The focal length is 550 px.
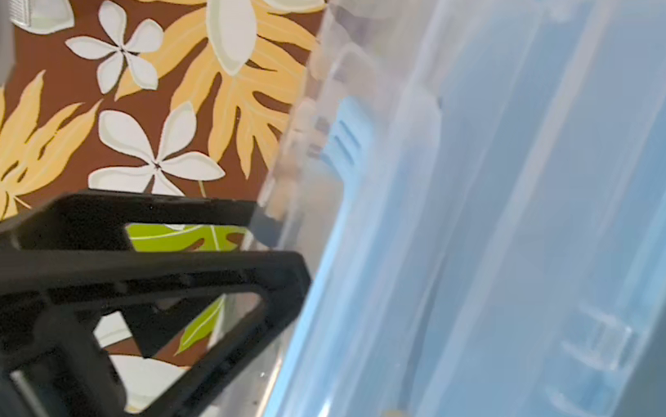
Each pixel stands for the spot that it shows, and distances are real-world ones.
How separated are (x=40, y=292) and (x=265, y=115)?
0.646m

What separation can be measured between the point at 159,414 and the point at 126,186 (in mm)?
601

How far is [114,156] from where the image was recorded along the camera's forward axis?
2.330ft

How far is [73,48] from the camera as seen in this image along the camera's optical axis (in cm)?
70.0

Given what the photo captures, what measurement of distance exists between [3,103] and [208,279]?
0.625 metres

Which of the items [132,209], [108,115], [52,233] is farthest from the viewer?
[108,115]

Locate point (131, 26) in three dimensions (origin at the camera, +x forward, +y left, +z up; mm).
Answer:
(721, 232, 197)

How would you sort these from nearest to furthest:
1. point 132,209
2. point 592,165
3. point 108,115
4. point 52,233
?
1. point 592,165
2. point 52,233
3. point 132,209
4. point 108,115

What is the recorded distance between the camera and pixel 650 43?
0.096 metres

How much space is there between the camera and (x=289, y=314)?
0.524 ft

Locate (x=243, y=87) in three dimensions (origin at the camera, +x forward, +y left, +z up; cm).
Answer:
(76.2, 11.0, 14.3)

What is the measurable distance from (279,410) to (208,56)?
2.189ft

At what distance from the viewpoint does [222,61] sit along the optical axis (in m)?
0.754

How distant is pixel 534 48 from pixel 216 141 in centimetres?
67.4

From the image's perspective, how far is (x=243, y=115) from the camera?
0.761m

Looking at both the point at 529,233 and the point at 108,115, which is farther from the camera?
the point at 108,115

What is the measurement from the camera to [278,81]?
30.58 inches

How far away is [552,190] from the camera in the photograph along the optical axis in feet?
0.328

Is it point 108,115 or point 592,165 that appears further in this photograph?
point 108,115

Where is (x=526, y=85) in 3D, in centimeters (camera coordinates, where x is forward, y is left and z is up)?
(10.3, -3.7, 2.1)

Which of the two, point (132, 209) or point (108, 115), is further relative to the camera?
point (108, 115)

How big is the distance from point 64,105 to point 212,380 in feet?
2.035

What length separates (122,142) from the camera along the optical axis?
714mm
